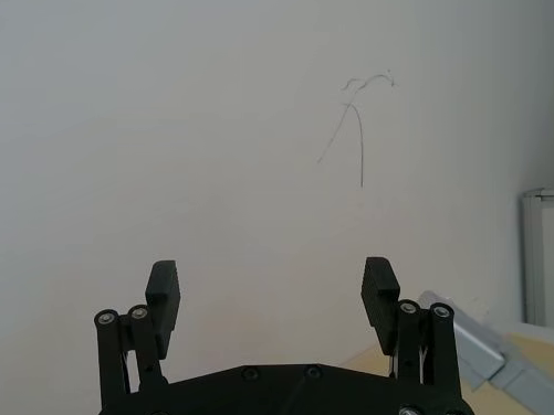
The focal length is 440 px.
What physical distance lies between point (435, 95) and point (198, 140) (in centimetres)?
43.5

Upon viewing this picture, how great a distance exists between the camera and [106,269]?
1.191ft

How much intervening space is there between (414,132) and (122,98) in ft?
1.453

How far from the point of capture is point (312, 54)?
1.683 ft

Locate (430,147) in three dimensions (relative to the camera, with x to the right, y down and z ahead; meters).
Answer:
(0.238, -0.093, 0.689)

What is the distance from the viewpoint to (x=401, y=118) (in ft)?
2.081

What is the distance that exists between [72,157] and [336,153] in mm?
315

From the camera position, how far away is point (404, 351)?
0.143 m

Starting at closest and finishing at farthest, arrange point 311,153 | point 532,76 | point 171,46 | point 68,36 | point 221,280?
point 68,36 → point 171,46 → point 221,280 → point 311,153 → point 532,76

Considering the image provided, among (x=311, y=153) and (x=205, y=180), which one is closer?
(x=205, y=180)

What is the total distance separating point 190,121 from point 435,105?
0.438 m

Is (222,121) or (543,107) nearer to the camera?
(222,121)

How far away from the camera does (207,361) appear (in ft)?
1.426

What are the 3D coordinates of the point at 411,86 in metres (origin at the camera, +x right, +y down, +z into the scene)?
(0.195, -0.175, 0.647)

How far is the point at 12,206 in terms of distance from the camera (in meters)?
0.314

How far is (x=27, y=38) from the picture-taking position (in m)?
0.317

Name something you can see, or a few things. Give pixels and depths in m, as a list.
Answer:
- wall (270, 282): 0.488 m

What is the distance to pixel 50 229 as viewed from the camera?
332 millimetres
